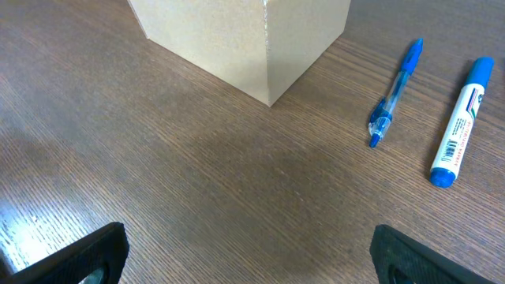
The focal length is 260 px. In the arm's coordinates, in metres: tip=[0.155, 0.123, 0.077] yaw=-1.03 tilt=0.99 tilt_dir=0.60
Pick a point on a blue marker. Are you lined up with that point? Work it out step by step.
Blue marker: pixel (462, 122)
Going straight down, the gripper lands at: (263, 264)
Gap right in the picture ≈ 0.156 m
Gap up in the picture ≈ 0.095 m
Picture right, in the arm's axes = (cos(yaw), sin(yaw)) = (cos(-1.03), sin(-1.03)) = (0.515, -0.857)
Picture up, in the arm's axes = (-sin(yaw), cos(yaw)) = (0.857, 0.515)
Move = gap right × picture right + gap up × picture up = 0.156 × (0.515, -0.857) + 0.095 × (0.857, 0.515) = (0.162, -0.085) m
New position = tip + move = (0.155, 0.123) + (0.162, -0.085) = (0.317, 0.038) m
Distance to move = √(0.162² + (-0.085)²) = 0.183 m
Lined up (within 0.02 m)? 0.183 ≥ 0.02, so no
